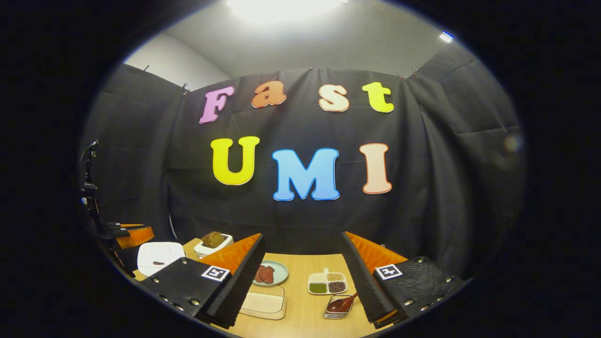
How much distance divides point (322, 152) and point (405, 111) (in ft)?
2.189

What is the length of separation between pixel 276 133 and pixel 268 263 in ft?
2.520

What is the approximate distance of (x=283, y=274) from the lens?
19.93 inches

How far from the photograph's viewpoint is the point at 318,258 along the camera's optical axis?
2.117ft

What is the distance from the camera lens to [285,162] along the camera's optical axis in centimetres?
78.3

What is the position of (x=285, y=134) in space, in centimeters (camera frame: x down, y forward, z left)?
(-23.1, 79.4, 8.5)

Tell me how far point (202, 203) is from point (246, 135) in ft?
1.811

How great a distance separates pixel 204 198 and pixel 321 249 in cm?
77.0

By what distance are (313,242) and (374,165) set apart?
1.885 ft

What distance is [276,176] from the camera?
780mm

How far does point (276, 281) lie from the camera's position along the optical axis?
0.457 metres

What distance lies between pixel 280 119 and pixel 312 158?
1.039ft

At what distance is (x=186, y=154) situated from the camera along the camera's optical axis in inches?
30.13

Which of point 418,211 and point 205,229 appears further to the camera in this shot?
point 205,229

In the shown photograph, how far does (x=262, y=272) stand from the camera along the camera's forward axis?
50.4 centimetres

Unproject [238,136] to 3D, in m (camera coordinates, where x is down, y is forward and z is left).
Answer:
(-0.229, 0.795, 0.361)

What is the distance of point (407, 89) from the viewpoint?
0.744m

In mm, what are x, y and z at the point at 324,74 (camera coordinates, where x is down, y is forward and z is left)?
(-764, 834, -159)

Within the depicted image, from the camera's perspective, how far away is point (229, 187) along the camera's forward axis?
0.789 meters
